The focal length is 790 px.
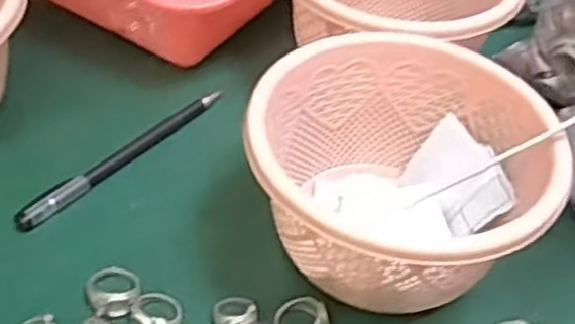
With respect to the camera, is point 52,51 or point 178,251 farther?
point 52,51

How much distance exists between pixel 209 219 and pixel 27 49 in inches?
7.57

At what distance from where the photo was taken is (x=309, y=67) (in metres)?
0.42

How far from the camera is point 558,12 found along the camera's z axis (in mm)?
505

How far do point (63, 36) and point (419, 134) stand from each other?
25.6 centimetres

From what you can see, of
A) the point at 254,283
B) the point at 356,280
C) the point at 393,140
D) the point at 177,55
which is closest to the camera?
the point at 356,280

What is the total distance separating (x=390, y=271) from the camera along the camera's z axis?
1.169 feet

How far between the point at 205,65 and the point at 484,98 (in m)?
0.20

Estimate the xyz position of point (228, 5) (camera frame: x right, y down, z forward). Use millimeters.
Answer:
(-37, -99, 497)

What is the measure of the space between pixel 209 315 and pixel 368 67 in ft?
0.52

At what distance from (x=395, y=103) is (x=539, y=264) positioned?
11.6 centimetres

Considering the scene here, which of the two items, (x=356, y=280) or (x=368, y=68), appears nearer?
(x=356, y=280)

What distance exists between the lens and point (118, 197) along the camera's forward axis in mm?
443

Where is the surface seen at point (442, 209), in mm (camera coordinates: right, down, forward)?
(84, 26, 437)

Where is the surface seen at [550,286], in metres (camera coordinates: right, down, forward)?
(0.138, 0.065, 0.425)

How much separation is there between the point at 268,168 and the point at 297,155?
9.1 centimetres

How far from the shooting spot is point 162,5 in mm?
492

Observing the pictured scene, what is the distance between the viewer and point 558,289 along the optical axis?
424mm

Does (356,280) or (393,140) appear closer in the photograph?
(356,280)

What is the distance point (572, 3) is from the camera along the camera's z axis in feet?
1.61

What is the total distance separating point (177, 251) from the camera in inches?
16.71

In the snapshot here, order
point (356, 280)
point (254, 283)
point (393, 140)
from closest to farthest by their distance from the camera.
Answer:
point (356, 280) → point (254, 283) → point (393, 140)

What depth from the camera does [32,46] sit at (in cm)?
52.9
